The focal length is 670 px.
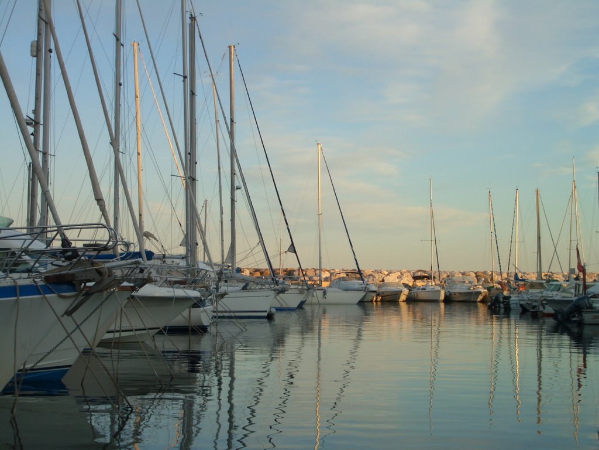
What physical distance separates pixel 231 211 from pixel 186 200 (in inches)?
288

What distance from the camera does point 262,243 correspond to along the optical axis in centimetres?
3400

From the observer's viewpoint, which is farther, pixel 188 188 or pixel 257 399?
pixel 188 188

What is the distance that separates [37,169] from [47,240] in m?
2.16

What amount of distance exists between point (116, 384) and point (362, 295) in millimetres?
49083

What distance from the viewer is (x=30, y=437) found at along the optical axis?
8.78m

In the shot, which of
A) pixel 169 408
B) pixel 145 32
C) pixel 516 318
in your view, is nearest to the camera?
pixel 169 408

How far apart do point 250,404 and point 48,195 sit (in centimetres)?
513

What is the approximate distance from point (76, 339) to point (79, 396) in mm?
1361

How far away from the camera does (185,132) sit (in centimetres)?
2692

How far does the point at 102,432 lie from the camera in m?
9.08

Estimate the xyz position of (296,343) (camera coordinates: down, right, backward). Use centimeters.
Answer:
(389, -11, -2198)

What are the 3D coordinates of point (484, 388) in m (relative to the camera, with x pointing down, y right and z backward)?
(3.14, 3.56, -12.86)

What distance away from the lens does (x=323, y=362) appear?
1678 cm

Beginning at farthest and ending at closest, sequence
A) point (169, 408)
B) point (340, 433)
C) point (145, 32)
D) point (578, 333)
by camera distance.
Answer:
point (578, 333)
point (145, 32)
point (169, 408)
point (340, 433)

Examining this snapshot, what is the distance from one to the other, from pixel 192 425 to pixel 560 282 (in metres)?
44.2

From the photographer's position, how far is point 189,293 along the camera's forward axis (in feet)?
65.3

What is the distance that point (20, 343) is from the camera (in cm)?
1089

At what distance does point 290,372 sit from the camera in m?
15.0

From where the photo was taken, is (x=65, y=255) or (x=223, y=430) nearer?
(x=223, y=430)

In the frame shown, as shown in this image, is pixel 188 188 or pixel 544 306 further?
pixel 544 306

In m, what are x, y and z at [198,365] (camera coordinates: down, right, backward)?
(3.33, -2.41, -15.88)

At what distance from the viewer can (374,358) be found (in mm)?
17766
